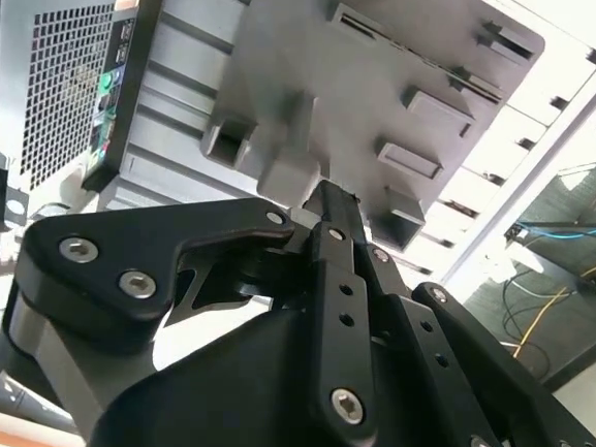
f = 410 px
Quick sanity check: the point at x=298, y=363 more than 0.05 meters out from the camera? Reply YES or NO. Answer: YES.
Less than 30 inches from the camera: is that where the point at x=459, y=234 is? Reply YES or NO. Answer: YES.
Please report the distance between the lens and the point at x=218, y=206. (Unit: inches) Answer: 4.3 inches.
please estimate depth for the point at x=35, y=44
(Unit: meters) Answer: 0.199 meters.
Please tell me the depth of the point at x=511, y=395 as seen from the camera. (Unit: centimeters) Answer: 9.5 centimeters.
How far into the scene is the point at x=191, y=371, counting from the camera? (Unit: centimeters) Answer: 6.7 centimeters.
